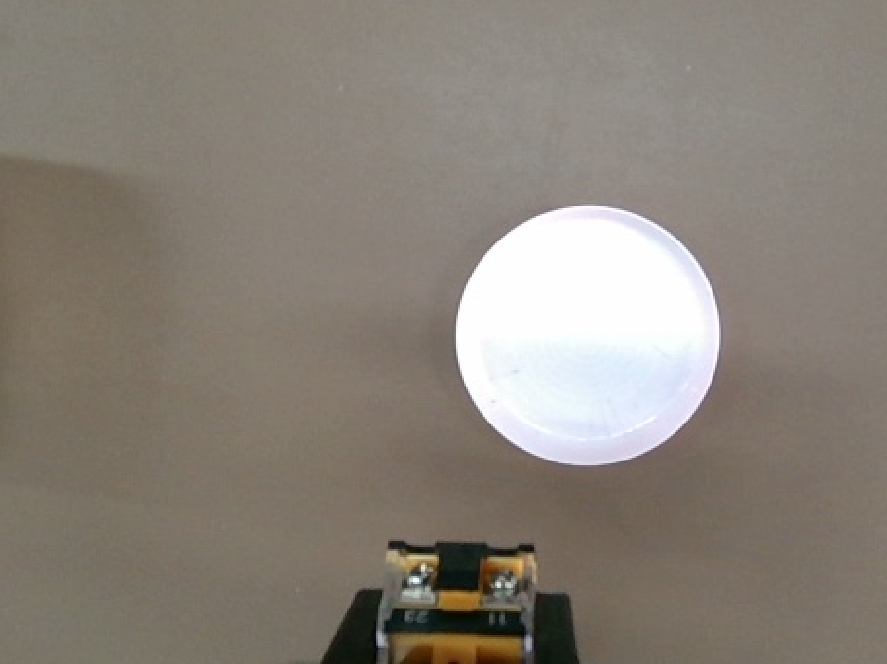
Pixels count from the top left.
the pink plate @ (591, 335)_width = 19 cm
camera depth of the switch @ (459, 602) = 14 cm
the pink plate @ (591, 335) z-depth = 54 cm
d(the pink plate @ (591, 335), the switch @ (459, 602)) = 41 cm
